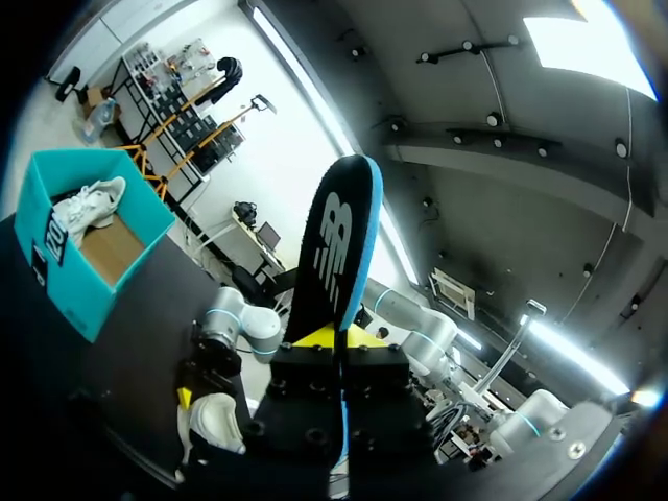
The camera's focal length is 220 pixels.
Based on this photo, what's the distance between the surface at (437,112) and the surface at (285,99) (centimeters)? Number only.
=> 220.1
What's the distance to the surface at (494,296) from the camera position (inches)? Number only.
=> 151.7
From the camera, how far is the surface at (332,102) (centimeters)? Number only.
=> 266.9
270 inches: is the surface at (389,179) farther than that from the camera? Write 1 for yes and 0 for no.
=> 0
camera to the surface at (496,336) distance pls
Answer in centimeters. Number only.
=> 397.5
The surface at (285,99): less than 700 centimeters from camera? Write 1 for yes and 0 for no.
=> 1
